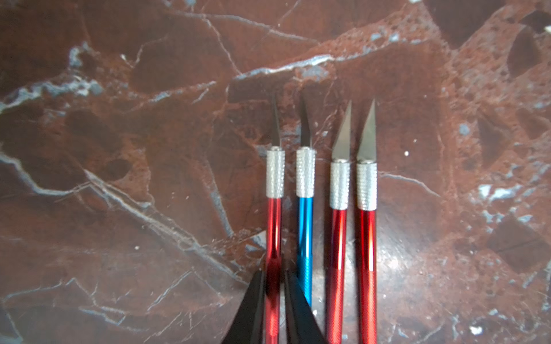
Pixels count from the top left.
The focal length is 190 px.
The outermost red knife @ <274, 226> is how far from the blue handle @ <305, 232>? (Unit: cm) Tell me briefly. roughly 1.5 centimeters
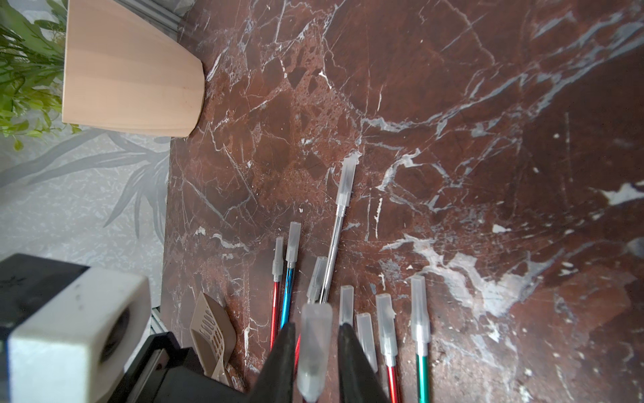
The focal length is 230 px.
The cap @ <314, 348> is how far from the surface at <400, 200>? (Unit: cm) Tell me briefly. roughly 12.8 centimeters
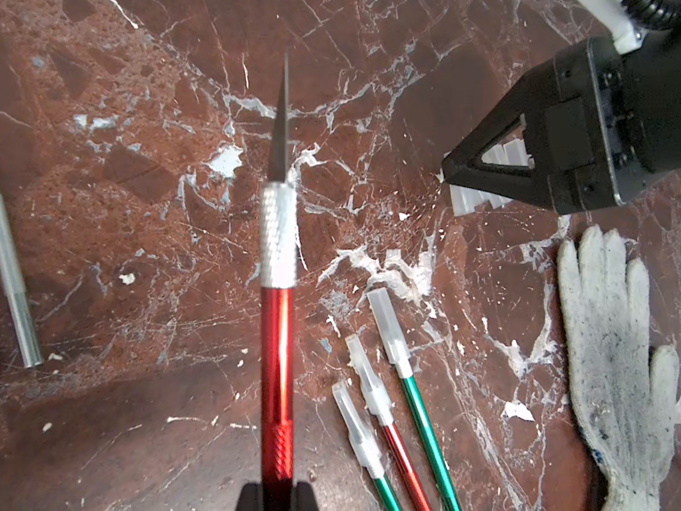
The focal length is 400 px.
The surface at <36, 174> is how far from the carving knife @ <277, 353>? (Unit: cm) Tell me briefly. roughly 15.1 centimeters
